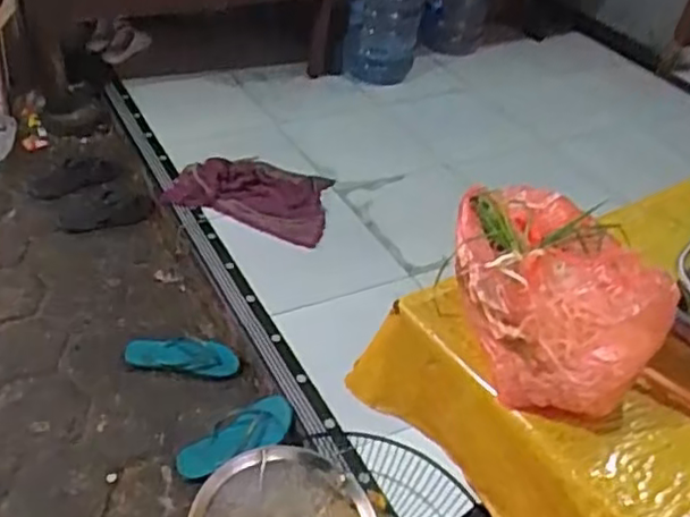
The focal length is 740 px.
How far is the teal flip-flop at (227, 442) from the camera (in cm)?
149.1
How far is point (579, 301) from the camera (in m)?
0.710
